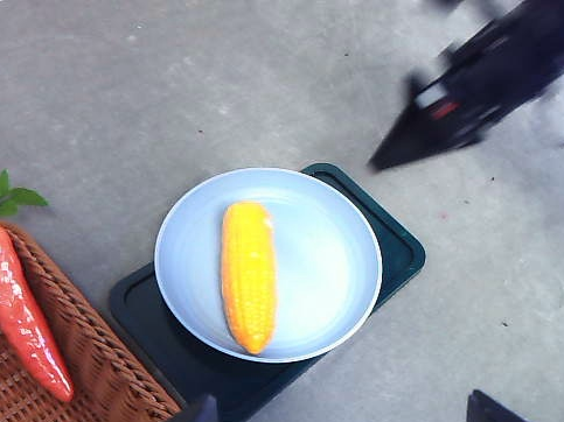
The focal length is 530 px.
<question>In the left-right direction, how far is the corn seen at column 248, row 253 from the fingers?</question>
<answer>left by 83mm</answer>
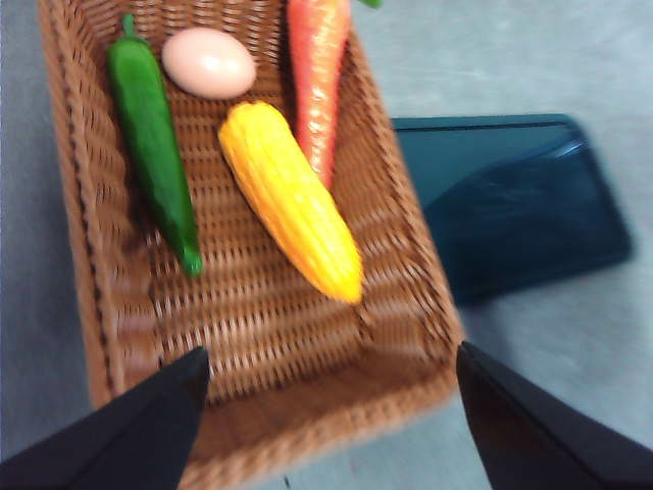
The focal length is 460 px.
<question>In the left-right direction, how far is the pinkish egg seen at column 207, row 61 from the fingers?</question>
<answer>left by 81mm</answer>
